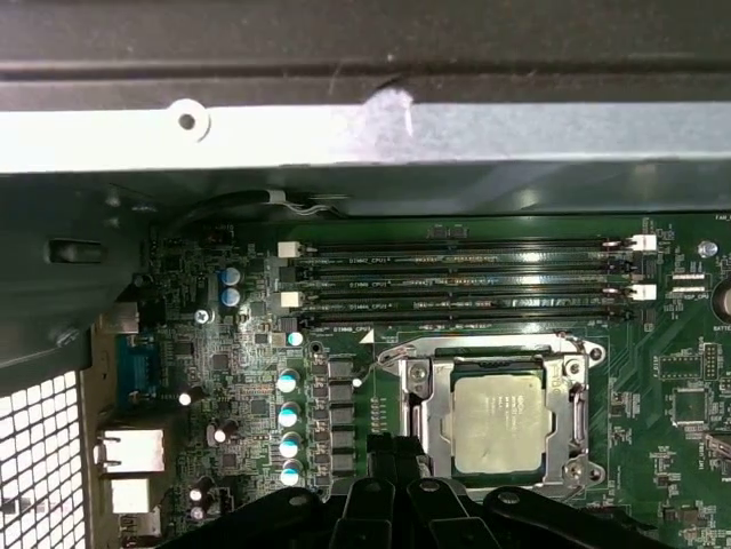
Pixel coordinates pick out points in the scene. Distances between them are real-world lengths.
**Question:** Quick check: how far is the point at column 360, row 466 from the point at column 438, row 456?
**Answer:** 3.5 cm

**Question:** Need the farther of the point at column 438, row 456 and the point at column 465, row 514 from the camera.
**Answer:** the point at column 438, row 456

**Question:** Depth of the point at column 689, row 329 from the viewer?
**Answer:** 20.5 cm

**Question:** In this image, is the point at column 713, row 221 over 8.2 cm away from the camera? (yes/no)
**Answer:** yes

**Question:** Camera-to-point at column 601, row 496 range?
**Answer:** 20.7 cm

